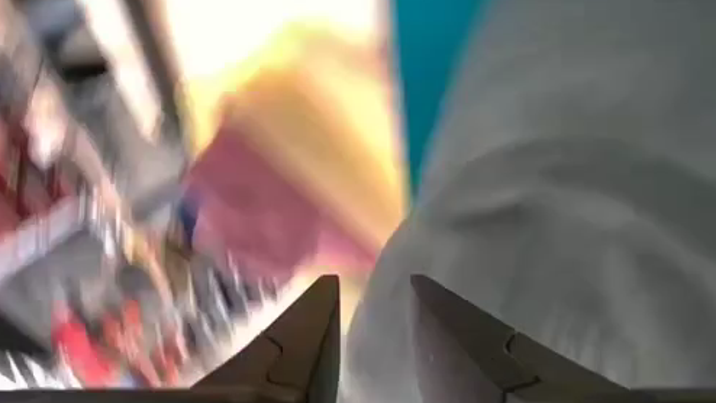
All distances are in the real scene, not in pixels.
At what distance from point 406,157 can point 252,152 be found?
14.2 cm

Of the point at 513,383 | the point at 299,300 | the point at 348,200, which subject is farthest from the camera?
the point at 348,200

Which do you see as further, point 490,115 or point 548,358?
point 490,115

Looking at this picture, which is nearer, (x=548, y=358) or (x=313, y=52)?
(x=548, y=358)

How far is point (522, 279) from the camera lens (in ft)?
0.555

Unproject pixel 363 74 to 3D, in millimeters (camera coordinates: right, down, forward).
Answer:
(3, -86, 321)

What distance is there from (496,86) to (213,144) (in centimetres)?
23.1

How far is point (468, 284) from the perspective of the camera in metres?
0.181

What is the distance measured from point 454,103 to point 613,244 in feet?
0.288

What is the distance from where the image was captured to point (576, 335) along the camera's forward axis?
0.155 m

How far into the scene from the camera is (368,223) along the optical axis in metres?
0.331

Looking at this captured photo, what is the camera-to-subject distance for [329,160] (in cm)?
35.1

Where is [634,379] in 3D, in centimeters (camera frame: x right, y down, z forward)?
(8.4, 5.4, 14.4)

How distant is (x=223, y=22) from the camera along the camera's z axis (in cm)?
39.4

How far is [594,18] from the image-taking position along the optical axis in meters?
0.171

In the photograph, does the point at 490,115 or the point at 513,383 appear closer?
the point at 513,383

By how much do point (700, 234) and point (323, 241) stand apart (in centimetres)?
25.4

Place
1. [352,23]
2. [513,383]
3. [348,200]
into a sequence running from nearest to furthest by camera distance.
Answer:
[513,383] < [352,23] < [348,200]

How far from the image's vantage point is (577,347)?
0.506ft

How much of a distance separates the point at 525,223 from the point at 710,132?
6.1 cm

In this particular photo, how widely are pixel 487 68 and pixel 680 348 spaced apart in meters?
0.119

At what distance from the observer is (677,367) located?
5.54 inches

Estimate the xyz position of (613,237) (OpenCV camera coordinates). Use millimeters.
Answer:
(82, 11, 154)
